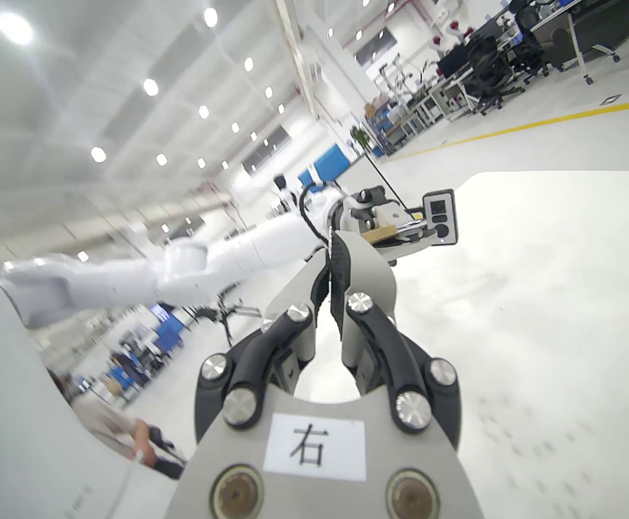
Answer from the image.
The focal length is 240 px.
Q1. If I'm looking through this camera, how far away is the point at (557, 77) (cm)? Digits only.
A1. 243.8

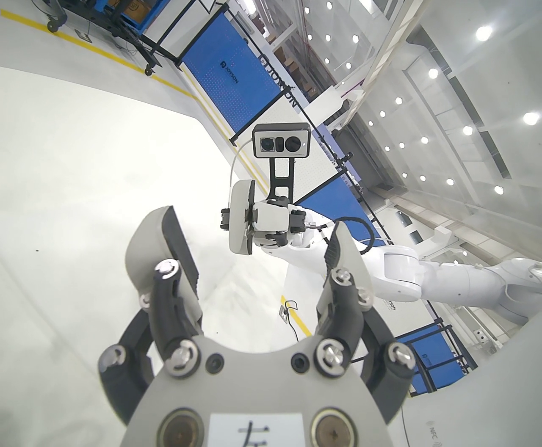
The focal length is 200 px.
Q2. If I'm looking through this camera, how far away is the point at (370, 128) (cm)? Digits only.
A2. 649.2

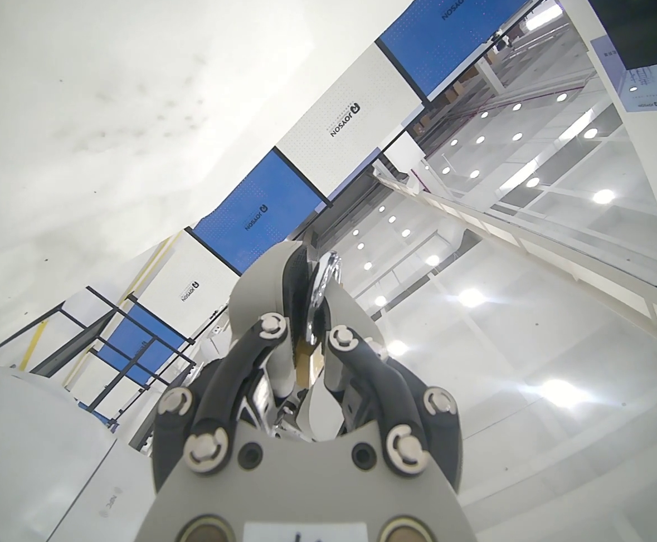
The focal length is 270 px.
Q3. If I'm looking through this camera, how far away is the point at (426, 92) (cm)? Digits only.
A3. 254.7

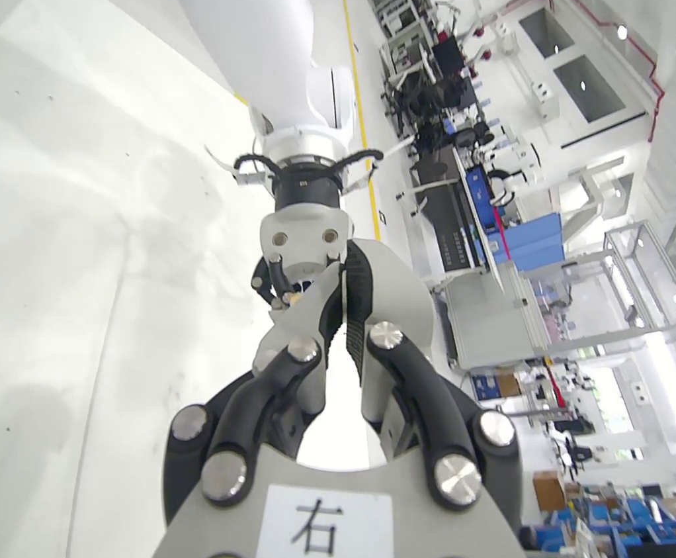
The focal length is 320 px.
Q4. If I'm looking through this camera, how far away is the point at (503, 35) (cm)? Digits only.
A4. 558.0

